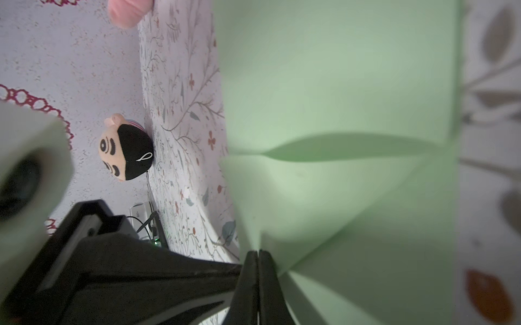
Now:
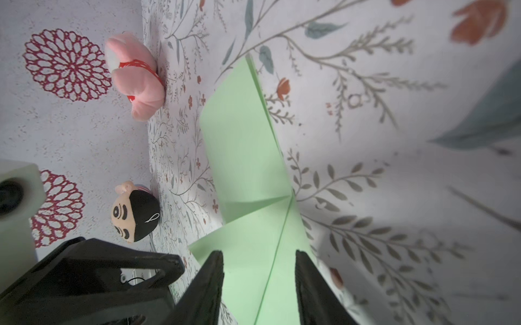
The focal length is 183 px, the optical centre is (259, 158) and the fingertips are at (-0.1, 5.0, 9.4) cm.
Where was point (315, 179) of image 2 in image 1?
[489, 43]
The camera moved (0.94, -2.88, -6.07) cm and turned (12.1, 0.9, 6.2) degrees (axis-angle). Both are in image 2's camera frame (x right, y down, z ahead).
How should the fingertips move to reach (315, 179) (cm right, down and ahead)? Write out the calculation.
Match in image 1: (489, 43)
Lens distortion: small
Corrected for the turn = (489, 43) rotated by (-12.1, -0.9, -6.2) degrees = (447, 73)
Shift in x = 447 - 315 = 132 px
Pixels from centre = 447 - 259 = 188 px
Depth = (focal length * move right - pixels from centre * move ahead) / shift = (183 * 0.94 - 188 * (-6.07)) / 132 = (172.02 - (-1141.16)) / 132 = 1313.18 / 132 = 9.9 cm
Right of the camera = (x - centre x) * depth / focal length = (315 - 259) * 9.9 / 183 = 3.0 cm
Down from the camera = (y - centre y) * depth / focal length = (179 - 158) * 9.9 / 183 = 1.1 cm
From the fingertips = (right, down, depth) - fingertips = (3.0, 1.1, 9.9) - (-0.1, 5.0, 9.4) = (3.1, -3.9, 0.5) cm
If I closed now, would that point be between the fingertips? no
